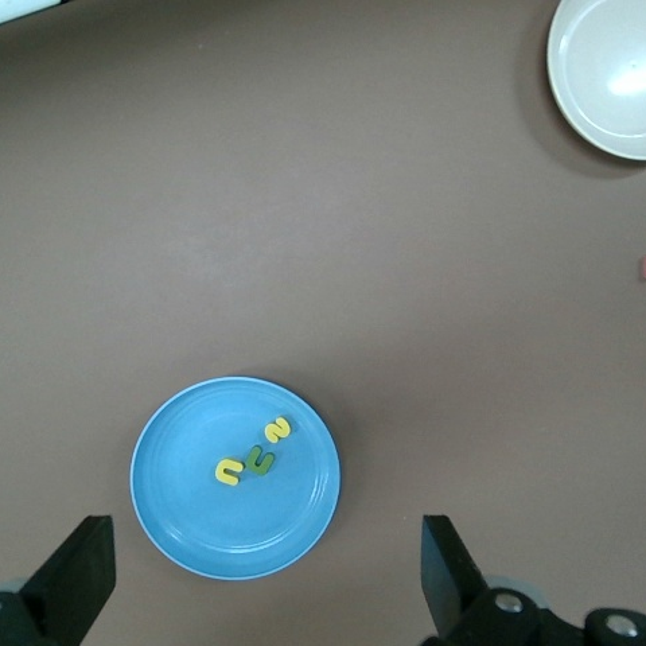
Input: Figure out if the end effector must move up or down in its own image frame to point at the blue plate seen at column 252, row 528.
Output: Down
Input: Before grasping the blue plate, does the gripper need to go left?
Output: Yes
